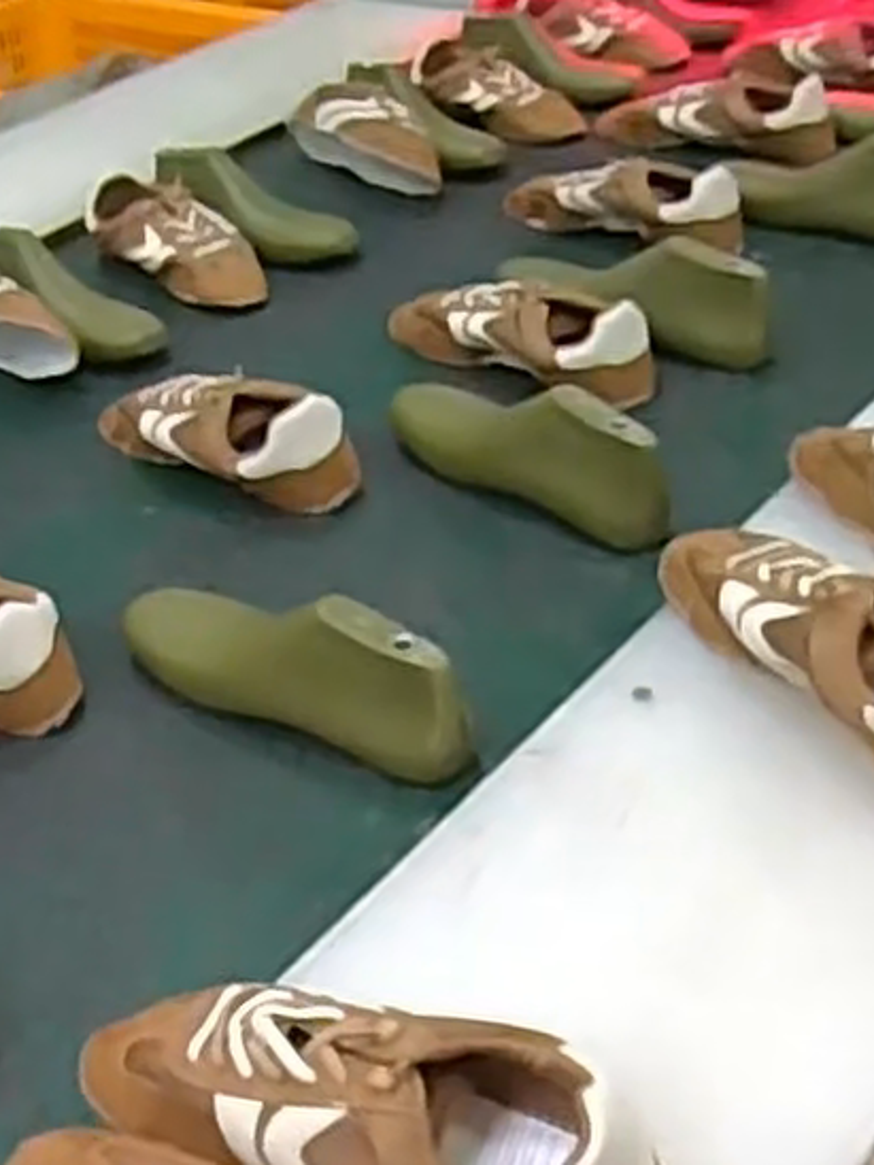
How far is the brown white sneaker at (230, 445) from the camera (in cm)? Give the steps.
Edges: (108, 405), (361, 488)
Real span across the line of sight ~ 20.4 cm
Apparent span = sqrt((361 - 108)**2 + (488 - 405)**2) = 266 px
Focal length ~ 1480 px
Depth = focal length * real span / apparent span = 1480 * 20.4 / 266 = 113.5 cm
